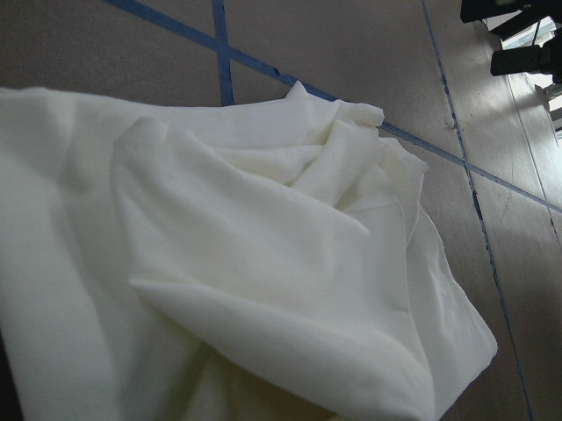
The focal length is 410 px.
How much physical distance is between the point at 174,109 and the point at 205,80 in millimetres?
39

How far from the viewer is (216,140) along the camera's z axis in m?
0.23

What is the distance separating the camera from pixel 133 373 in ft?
0.54

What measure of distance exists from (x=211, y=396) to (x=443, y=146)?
0.42 metres

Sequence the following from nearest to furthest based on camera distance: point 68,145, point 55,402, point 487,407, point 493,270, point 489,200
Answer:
1. point 55,402
2. point 68,145
3. point 487,407
4. point 493,270
5. point 489,200

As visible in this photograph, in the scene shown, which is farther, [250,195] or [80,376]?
[250,195]

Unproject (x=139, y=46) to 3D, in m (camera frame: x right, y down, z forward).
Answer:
(-0.076, -0.089, 0.217)

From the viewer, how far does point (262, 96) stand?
27.7 cm

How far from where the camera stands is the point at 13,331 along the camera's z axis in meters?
0.14

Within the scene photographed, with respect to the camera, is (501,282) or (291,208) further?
(501,282)

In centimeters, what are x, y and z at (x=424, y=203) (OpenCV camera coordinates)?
(14.4, -0.9, 41.3)

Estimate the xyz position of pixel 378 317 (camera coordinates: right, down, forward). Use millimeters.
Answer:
(60, 65, 253)

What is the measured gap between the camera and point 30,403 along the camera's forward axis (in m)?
0.14

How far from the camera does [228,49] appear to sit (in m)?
0.27

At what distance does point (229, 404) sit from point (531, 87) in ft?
4.06

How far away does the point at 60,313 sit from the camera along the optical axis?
15.2 cm

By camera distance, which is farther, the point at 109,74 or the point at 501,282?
the point at 501,282

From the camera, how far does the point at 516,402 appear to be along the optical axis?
0.44m

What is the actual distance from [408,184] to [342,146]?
0.07 m

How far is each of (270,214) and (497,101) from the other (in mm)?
727

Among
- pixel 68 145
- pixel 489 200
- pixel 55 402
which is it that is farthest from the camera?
pixel 489 200

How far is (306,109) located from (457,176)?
0.29 m

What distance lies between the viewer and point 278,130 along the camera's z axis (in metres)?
0.27
